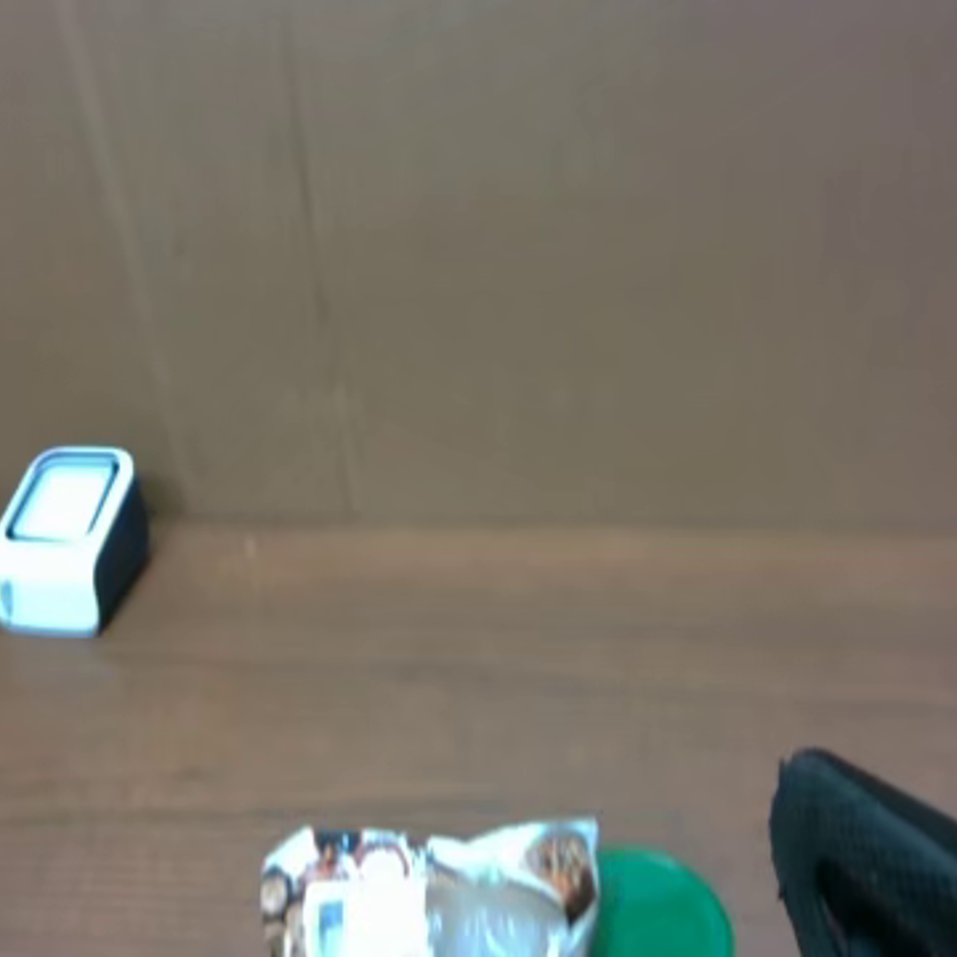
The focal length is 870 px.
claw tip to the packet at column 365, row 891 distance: 0.258 m
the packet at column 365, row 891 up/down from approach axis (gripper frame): down 0.205 m
